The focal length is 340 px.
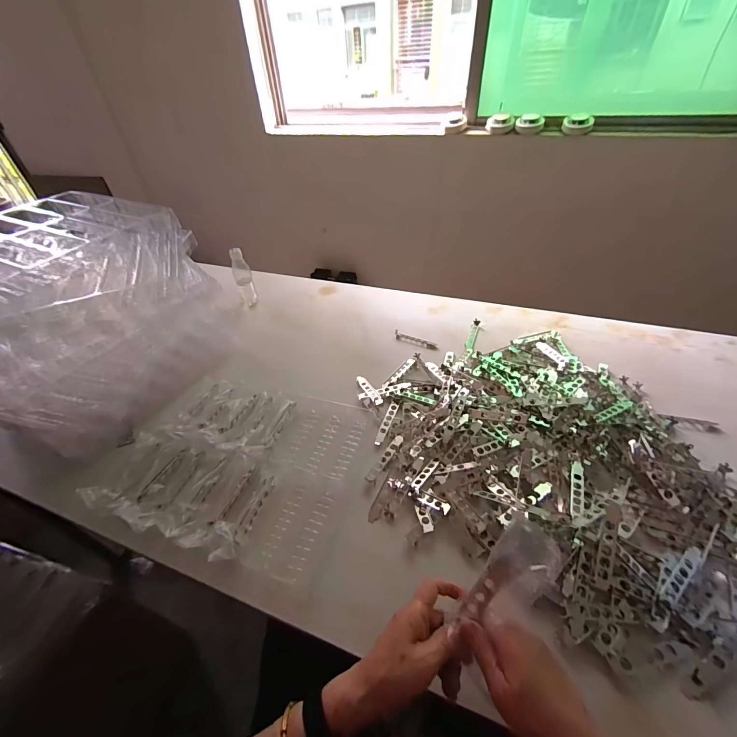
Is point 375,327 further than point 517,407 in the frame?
Yes

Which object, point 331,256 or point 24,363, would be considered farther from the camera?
point 331,256

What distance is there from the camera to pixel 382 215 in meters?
1.723

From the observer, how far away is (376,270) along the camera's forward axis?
6.280 feet

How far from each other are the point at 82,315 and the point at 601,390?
0.986 metres

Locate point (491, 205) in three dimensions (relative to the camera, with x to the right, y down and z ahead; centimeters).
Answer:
(56.9, -75.1, 157.0)

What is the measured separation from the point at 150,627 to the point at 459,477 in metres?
1.137

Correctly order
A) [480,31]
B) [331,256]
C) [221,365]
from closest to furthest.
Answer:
1. [221,365]
2. [480,31]
3. [331,256]

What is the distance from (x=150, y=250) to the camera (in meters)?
0.638

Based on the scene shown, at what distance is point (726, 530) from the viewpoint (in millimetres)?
499

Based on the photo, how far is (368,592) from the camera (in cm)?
51.2

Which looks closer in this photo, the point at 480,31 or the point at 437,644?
the point at 437,644

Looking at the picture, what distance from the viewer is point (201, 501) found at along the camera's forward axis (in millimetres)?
589

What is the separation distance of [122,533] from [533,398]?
774 mm

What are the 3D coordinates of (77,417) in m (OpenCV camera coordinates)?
(-0.540, 0.091, 0.631)

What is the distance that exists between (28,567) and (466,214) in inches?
73.92

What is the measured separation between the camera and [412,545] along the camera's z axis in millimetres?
525

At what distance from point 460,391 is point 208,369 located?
654 millimetres

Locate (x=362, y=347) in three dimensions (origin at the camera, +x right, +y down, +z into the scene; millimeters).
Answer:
(-16, -59, 928)

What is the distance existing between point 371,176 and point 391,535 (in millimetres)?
1597

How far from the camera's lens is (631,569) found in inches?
18.34

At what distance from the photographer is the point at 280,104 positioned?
1.626 m

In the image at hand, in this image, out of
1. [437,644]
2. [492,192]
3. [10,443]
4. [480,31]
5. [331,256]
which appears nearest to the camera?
[437,644]
